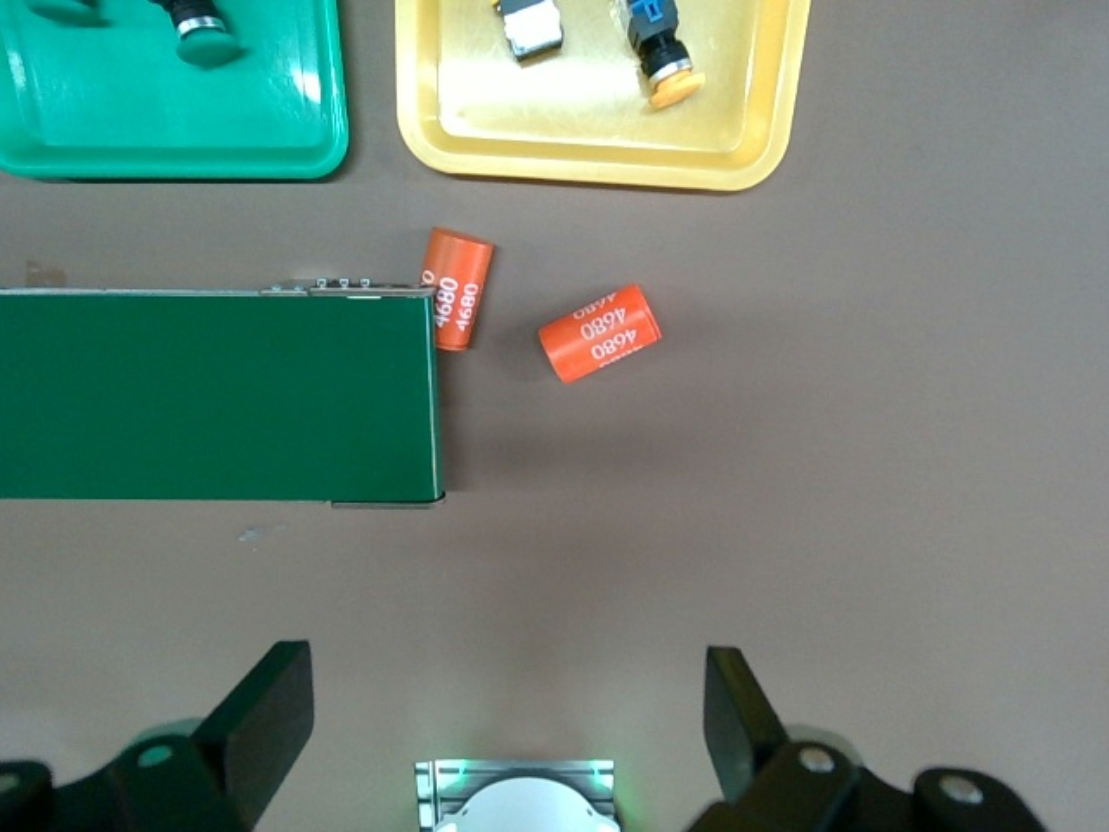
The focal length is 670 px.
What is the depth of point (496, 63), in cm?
46.0
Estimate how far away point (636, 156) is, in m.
0.470
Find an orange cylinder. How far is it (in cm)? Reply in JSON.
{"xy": [610, 328], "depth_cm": 48.3}
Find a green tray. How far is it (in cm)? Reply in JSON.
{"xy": [101, 103], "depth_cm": 46.5}
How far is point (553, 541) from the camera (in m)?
0.581
